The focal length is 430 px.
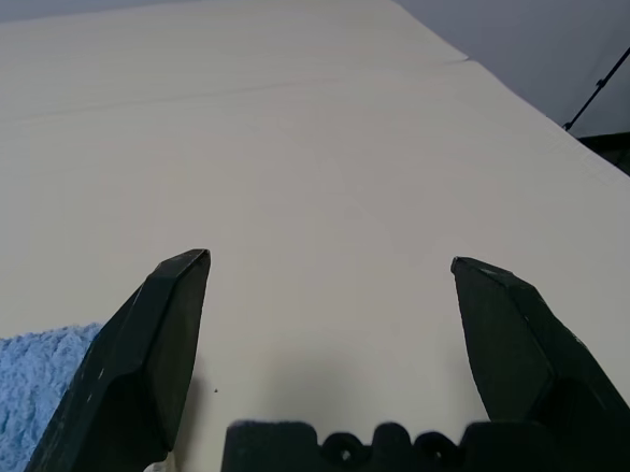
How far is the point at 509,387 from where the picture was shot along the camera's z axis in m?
0.09

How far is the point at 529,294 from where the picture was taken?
3.79 inches

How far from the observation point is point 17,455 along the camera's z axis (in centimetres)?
12.6

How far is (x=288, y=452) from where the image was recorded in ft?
0.19

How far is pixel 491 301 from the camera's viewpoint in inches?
4.04

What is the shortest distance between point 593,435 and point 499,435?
22 mm

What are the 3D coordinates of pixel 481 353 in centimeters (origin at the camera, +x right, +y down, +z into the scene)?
(4.1, 2.9, 10.5)

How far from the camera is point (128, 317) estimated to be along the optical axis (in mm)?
79

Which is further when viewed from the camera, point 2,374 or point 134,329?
point 2,374

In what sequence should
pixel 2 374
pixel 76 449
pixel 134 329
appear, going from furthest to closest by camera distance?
pixel 2 374 > pixel 134 329 > pixel 76 449

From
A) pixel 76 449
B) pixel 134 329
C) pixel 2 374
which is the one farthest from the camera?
pixel 2 374

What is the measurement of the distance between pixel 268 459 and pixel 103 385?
2.9 centimetres

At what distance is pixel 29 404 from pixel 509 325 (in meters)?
0.15

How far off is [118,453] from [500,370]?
7.8cm

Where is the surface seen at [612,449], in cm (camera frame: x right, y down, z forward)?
(4.7, 3.4, 6.8)

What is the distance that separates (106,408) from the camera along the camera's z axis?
0.210 ft

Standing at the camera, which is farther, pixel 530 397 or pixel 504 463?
pixel 530 397

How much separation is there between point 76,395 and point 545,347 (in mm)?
83

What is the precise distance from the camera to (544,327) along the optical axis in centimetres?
8.6

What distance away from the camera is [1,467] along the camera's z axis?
124 millimetres

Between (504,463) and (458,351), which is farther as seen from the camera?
(458,351)

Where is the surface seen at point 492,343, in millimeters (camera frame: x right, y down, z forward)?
(41, 25, 100)
